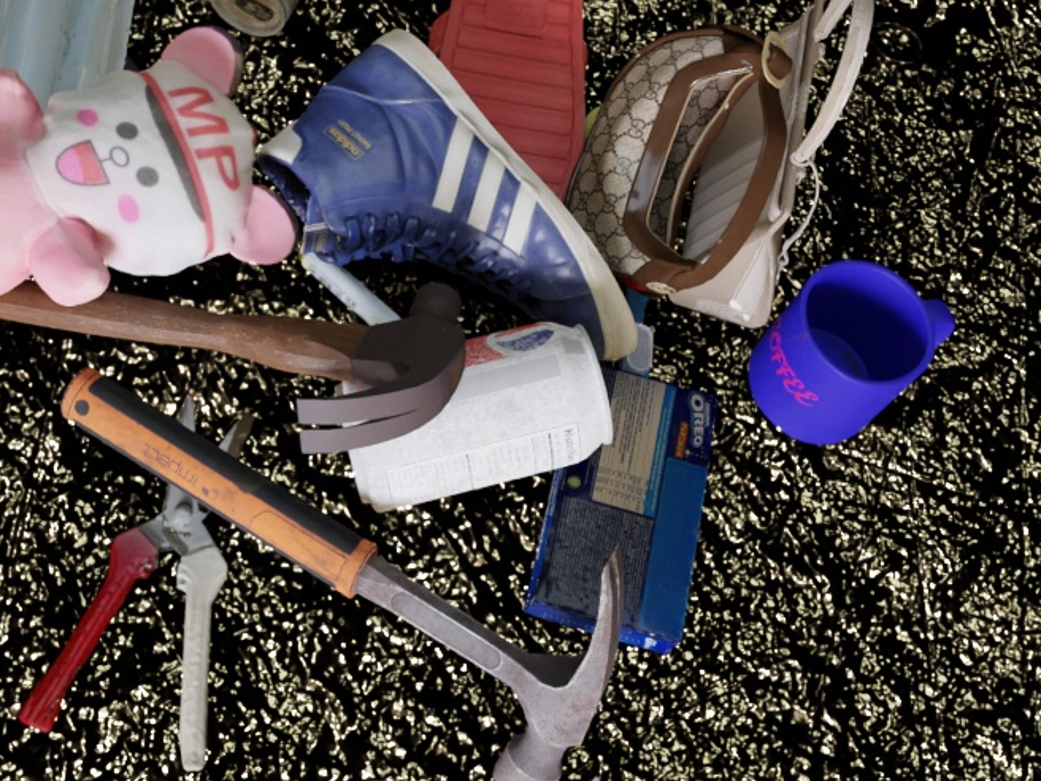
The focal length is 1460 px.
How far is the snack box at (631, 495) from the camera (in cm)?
81.0
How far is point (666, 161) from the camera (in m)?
0.810
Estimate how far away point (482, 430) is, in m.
0.741
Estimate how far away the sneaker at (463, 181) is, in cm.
82.4
